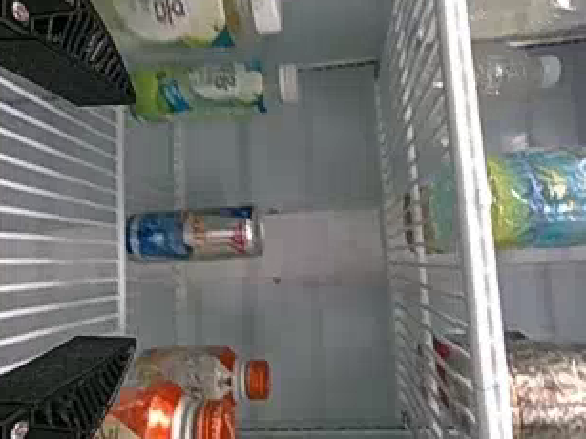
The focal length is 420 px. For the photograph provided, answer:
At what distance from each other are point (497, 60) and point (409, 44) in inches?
4.00

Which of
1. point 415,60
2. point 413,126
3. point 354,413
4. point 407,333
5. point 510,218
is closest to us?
point 510,218

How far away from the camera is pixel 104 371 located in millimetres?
141

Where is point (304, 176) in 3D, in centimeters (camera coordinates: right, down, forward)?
(1.5, -5.9, 56.8)

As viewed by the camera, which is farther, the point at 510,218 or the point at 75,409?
the point at 510,218

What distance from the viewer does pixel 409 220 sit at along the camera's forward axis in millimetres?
400

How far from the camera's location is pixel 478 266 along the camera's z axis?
0.657 ft

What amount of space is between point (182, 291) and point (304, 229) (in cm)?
18.4

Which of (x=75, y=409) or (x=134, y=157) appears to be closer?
(x=75, y=409)

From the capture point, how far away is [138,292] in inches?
19.72

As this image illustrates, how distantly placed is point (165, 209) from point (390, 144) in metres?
0.304

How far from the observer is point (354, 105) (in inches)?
22.09

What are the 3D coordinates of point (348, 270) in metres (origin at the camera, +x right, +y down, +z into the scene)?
(0.072, 0.066, 0.542)

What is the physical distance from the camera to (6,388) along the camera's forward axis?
0.377ft

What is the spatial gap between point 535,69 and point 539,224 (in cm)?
21.5

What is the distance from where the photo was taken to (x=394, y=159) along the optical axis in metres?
0.478

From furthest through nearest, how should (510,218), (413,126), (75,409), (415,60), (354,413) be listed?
(354,413)
(413,126)
(415,60)
(510,218)
(75,409)

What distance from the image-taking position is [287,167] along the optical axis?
0.572 meters

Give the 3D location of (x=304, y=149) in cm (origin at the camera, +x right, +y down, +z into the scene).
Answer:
(1.5, -9.6, 57.0)

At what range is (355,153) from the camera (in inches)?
22.02

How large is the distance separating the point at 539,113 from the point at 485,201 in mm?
432

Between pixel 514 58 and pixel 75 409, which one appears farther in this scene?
pixel 514 58

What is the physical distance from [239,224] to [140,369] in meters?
0.171
